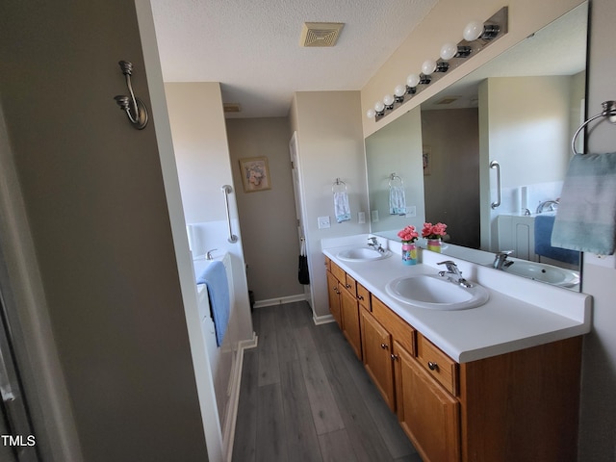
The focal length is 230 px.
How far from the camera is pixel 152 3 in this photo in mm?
1168

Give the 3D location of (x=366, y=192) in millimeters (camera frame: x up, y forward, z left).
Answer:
(415, 2533, -636)

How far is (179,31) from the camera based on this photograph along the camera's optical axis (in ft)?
4.52

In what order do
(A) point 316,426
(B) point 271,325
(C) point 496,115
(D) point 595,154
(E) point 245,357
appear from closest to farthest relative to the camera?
(D) point 595,154 → (C) point 496,115 → (A) point 316,426 → (E) point 245,357 → (B) point 271,325

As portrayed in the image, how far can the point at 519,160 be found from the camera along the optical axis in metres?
1.08

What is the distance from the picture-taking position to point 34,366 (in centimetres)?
66

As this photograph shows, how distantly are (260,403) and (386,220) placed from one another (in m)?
1.82

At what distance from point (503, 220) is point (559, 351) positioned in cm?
60

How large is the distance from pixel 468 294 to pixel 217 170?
208cm

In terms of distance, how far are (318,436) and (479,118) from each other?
1971 millimetres

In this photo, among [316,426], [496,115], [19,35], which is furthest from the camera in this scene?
[316,426]

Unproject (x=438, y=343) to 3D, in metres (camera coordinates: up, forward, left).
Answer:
(-0.40, 0.83, -0.47)

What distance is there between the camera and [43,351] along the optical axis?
67cm

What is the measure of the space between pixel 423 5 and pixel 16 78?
182 cm

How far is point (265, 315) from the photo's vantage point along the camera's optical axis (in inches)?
115

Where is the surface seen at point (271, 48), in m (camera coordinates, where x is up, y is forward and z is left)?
(1.26, 1.61, 0.25)

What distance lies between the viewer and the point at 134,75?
678 mm

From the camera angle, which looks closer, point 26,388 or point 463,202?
point 26,388

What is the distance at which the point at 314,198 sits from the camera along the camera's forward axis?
7.97 feet

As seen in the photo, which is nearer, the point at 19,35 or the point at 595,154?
the point at 19,35

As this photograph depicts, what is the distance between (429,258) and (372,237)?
2.92 ft

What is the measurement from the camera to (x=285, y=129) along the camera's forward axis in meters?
3.01

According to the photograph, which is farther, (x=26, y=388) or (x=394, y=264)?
(x=394, y=264)
